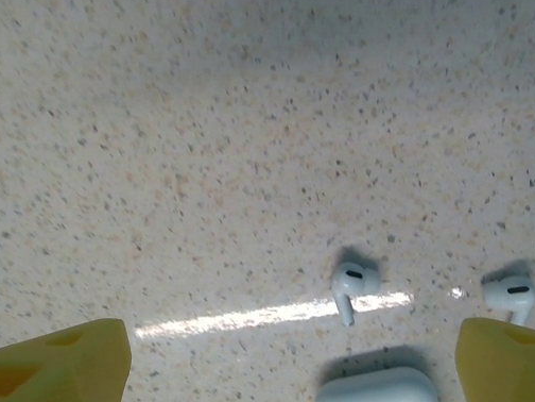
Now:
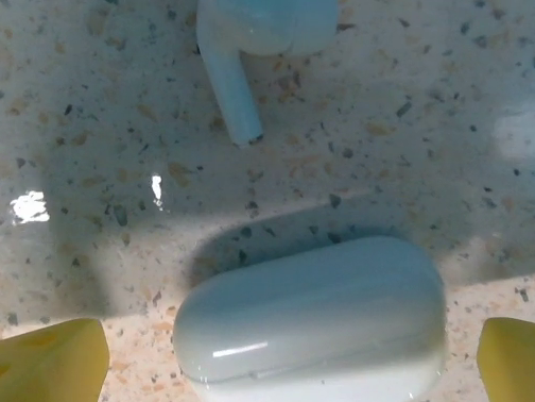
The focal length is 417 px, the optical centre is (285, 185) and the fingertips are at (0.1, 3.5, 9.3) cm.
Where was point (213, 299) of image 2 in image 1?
[329, 392]
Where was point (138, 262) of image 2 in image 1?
[297, 371]
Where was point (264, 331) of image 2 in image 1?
out of view
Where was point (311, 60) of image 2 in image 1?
[373, 292]
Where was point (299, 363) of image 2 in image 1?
out of view
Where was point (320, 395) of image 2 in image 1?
out of view
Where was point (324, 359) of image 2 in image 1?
out of view
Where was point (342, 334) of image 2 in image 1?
out of view
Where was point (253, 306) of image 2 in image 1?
[347, 395]
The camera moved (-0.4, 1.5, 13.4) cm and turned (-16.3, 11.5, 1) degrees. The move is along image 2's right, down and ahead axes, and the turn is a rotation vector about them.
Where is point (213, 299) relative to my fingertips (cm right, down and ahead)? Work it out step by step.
Same point in image 1: (329, 392)
Lens distortion: small
With the camera's turn undone = (329, 392) rotated by (16.3, -11.5, -1) degrees = (247, 259)
Shift in y = 259 - 299 = -40 px
Pixels from centre = 259 - 185 = 74 px
Depth = (focal length × move down - pixels from centre × move ahead) / shift = (417 × 1.5 - 74 × 13.4) / (-40) = (625.5 - 991.6) / (-40) = -366.1 / (-40) = 9.2 cm
Right of the camera = (x - centre x) × depth / focal length = (213 - 285) × 9.2 / 417 = -1.6 cm
Down from the camera = (y - centre y) × depth / focal length = (299 - 185) × 9.2 / 417 = 2.5 cm
From the fingertips = (right, down, depth) - fingertips = (-1.6, 2.5, 9.2) - (0.1, 3.5, 9.3) = (-1.7, -1.0, -0.1) cm
Between the fingers? yes
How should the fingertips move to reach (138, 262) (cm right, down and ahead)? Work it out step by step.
Same point in image 1: (297, 371)
Lens distortion: small
With the camera's turn undone = (297, 371) rotated by (16.3, -11.5, -1) degrees = (216, 243)
Shift in x = 216 - 138 = 78 px
Pixels from centre = 216 - 285 = -69 px
Depth = (focal length × move right - pixels from centre × move ahead) / shift = (417 × (-0.4) - (-69) × 13.4) / 78 = (-166.8 - (-924.6)) / 78 = 757.8 / 78 = 9.7 cm
Right of the camera = (x - centre x) × depth / focal length = (138 - 285) × 9.7 / 417 = -3.4 cm
Down from the camera = (y - centre y) × depth / focal length = (262 - 185) × 9.7 / 417 = 1.8 cm
From the fingertips = (right, down, depth) - fingertips = (-3.4, 1.8, 9.7) - (0.1, 3.5, 9.3) = (-3.5, -1.7, 0.4) cm
Between the fingers? maybe
